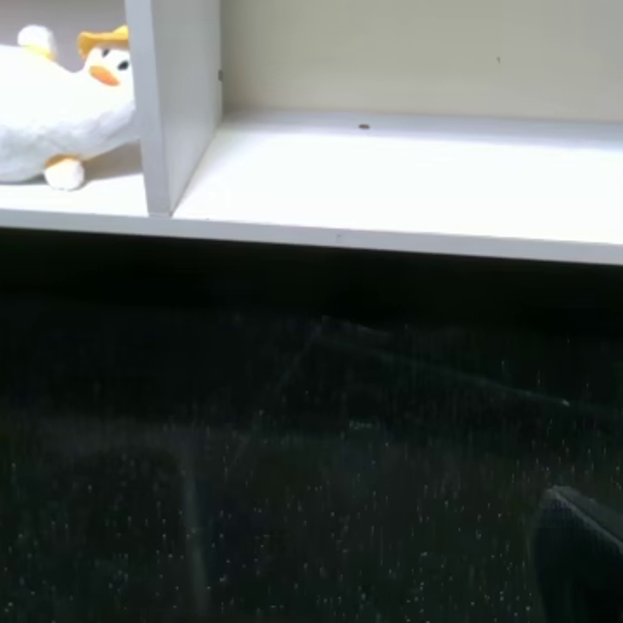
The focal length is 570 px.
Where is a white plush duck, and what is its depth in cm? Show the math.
Location: (42, 118)
Edges: (4, 47), (4, 182)
Size in pixels = 182 - 47 = 135 px
Actual size ≈ 7.4 cm
Depth = focal length × actual size / size in pixels = 570 × 7.4 / 135 = 31.2 cm
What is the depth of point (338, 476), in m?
0.281
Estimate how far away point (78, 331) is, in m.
0.372
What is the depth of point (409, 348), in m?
0.361
